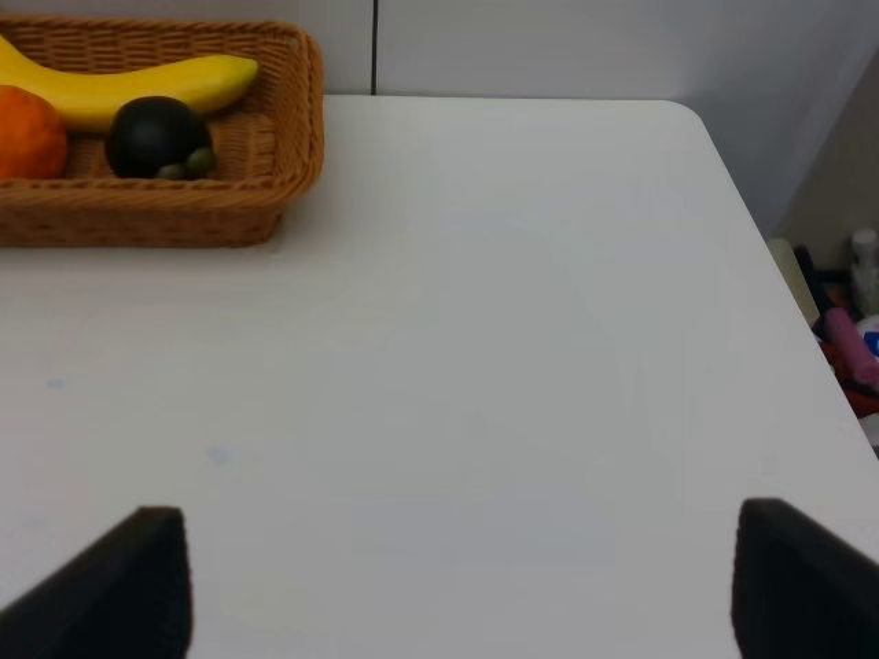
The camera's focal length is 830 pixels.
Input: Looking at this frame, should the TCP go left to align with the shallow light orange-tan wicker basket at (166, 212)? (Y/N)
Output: Y
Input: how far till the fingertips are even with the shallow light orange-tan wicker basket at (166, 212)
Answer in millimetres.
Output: 371 mm
